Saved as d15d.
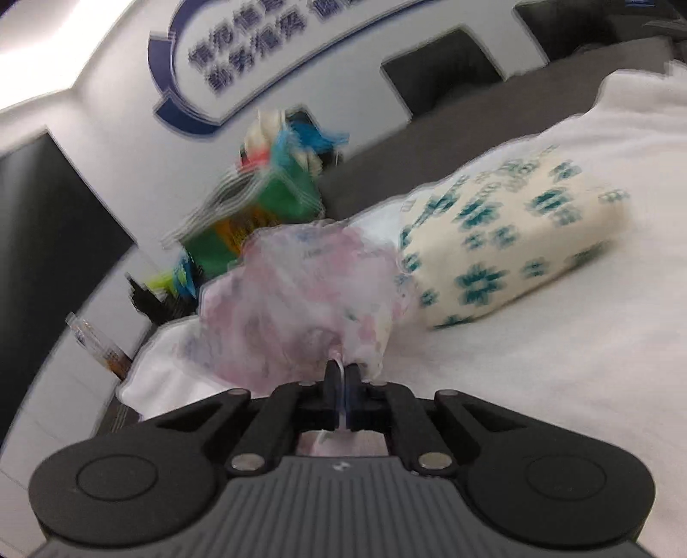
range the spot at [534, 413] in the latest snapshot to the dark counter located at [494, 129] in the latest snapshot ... 48 centimeters
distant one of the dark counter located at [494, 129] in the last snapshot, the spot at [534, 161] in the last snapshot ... the dark counter located at [494, 129] in the last snapshot
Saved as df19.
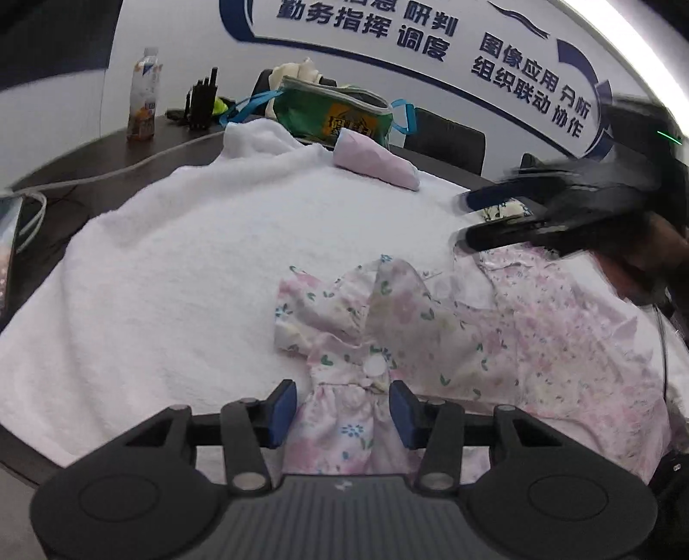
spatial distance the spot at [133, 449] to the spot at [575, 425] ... 28 centimeters
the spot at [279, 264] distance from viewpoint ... 26 centimeters
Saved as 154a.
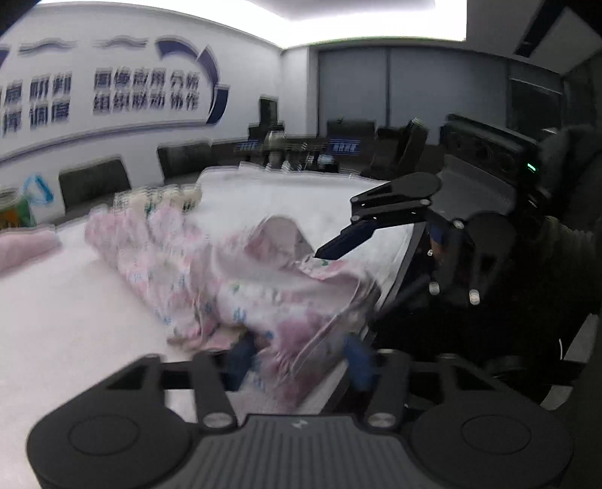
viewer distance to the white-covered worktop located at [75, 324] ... 19 centimeters
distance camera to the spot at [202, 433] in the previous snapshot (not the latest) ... 9 centimeters
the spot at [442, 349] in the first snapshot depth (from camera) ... 23 centimeters
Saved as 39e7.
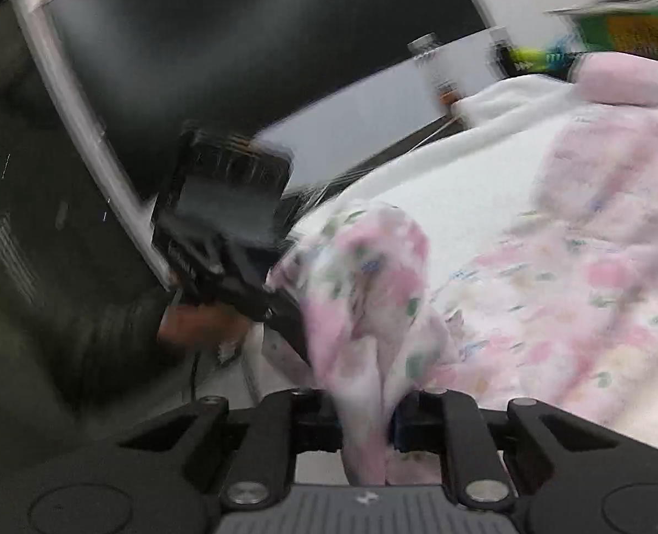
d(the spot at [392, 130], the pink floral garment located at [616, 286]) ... 218 centimeters
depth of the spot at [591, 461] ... 5 centimeters
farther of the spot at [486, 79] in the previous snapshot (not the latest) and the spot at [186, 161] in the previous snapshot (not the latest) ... the spot at [486, 79] in the previous snapshot (not the latest)
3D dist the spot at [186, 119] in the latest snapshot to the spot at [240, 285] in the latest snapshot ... 196 centimeters
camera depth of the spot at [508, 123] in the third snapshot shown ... 268 centimeters
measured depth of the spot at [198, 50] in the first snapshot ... 174 centimeters
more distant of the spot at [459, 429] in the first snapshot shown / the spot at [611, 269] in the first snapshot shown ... the spot at [611, 269] in the first snapshot shown
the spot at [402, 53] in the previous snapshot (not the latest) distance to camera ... 298 centimeters
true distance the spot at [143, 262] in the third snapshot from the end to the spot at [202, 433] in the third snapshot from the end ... 19 centimeters
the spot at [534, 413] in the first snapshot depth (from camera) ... 15 centimeters
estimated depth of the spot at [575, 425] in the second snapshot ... 20 centimeters
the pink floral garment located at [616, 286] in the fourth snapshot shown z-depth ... 16 centimeters
